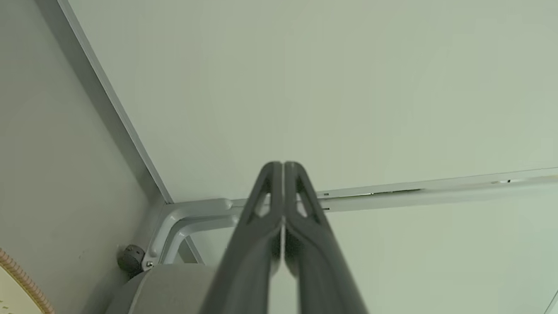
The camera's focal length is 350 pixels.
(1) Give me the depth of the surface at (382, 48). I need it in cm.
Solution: 64.6cm
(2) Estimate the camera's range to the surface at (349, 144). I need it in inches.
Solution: 31.0in
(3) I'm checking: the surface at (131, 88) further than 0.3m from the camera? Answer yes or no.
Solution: yes
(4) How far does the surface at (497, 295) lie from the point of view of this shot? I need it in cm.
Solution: 110.5cm
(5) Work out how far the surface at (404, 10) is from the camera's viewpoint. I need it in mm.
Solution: 601mm
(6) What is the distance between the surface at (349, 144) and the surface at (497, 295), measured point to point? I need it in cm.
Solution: 78.4cm
